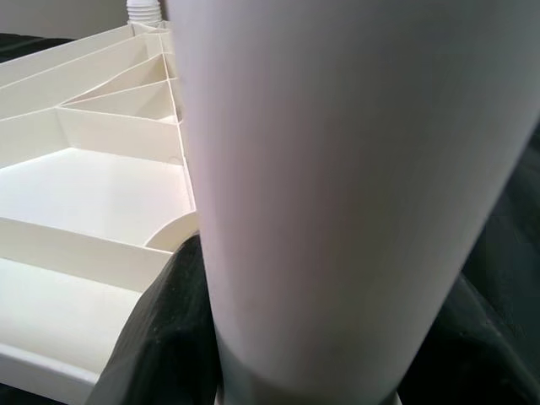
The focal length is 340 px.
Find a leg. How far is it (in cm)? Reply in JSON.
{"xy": [337, 168], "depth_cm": 4.6}
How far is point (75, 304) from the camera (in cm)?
14.4
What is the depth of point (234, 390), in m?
0.063
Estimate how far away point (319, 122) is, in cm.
4.3
